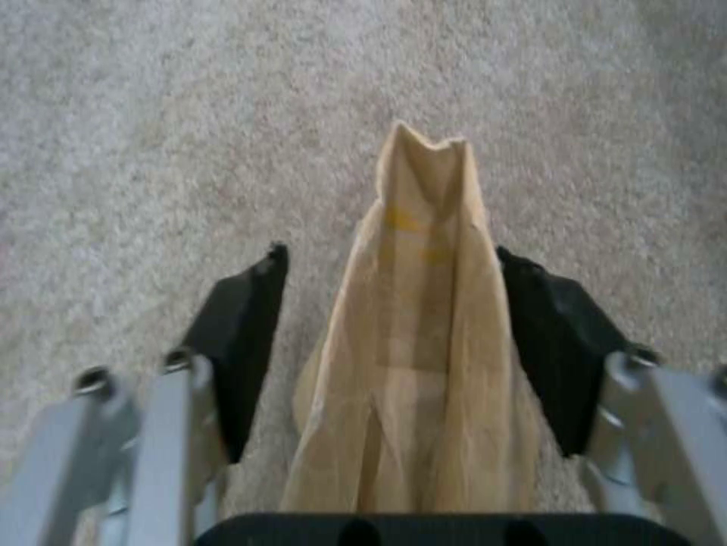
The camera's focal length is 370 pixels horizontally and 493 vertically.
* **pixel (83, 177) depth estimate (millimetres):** 169
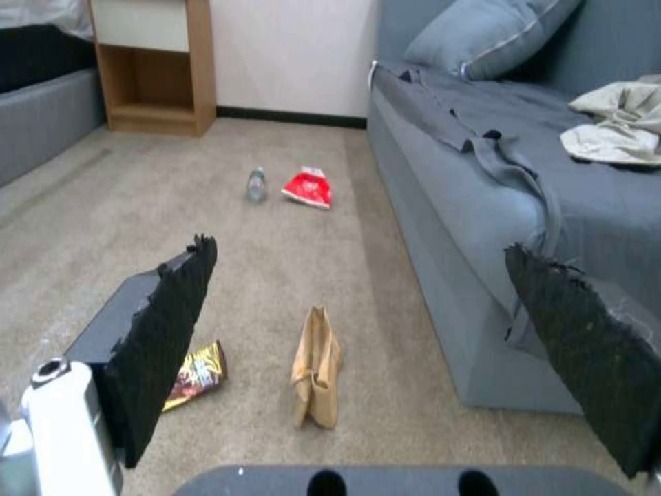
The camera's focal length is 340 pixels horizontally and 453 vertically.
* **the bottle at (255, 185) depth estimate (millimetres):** 1075
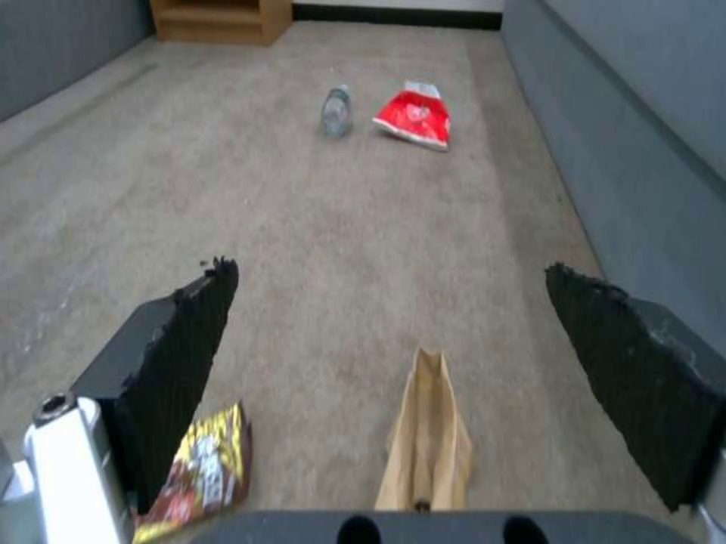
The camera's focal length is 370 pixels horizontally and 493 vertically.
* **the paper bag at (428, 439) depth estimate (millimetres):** 343
